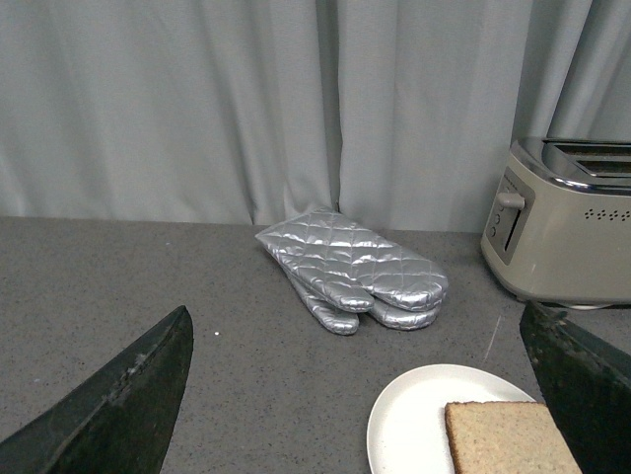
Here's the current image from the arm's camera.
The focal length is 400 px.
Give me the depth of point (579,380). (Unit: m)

About 0.078 m

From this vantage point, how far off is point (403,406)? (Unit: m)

About 0.396 m

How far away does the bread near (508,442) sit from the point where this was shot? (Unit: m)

About 0.354 m

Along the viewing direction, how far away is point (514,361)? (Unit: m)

About 0.453 m

